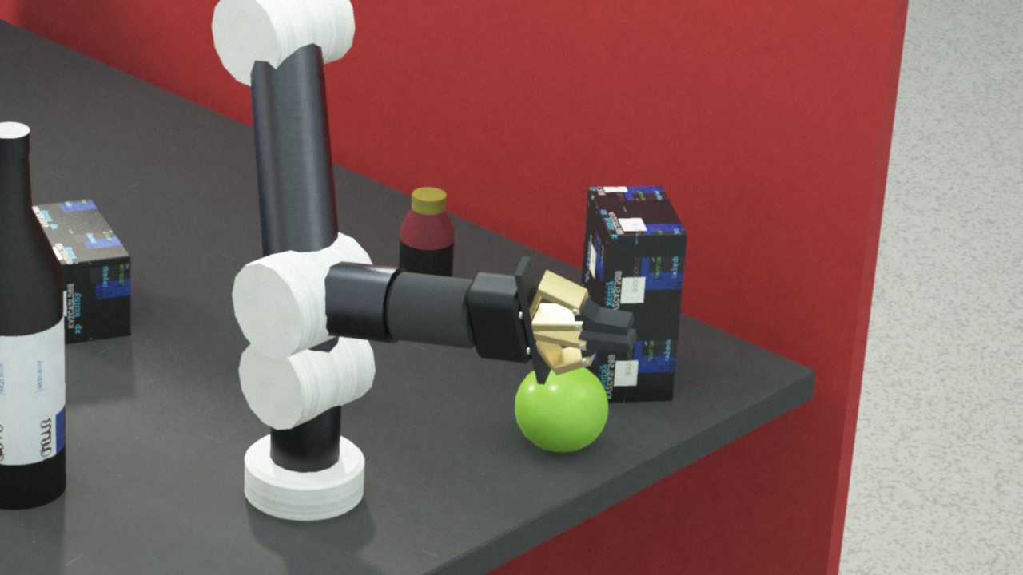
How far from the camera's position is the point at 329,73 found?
9.425 ft

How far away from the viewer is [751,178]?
99.99 inches

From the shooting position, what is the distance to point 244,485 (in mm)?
2249

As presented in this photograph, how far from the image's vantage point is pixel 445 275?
255.1 cm

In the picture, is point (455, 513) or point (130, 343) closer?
point (455, 513)

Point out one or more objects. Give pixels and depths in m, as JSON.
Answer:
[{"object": "box", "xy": [89, 271], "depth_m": 2.445}]

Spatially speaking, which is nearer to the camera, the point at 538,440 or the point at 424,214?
the point at 538,440

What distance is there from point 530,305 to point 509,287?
0.062 ft

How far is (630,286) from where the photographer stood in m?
2.380

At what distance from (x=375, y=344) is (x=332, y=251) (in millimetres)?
469

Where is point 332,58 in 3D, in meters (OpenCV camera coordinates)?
(-0.132, -0.169, 2.128)

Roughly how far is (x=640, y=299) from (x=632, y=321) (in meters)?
0.422

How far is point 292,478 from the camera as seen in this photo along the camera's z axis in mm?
2214

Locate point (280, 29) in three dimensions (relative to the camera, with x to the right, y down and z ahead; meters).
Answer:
(-0.165, -0.185, 2.067)

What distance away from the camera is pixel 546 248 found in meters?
2.740

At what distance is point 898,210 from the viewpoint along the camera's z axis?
5145 millimetres

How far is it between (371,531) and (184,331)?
0.365 meters

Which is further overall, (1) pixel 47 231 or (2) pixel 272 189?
(1) pixel 47 231
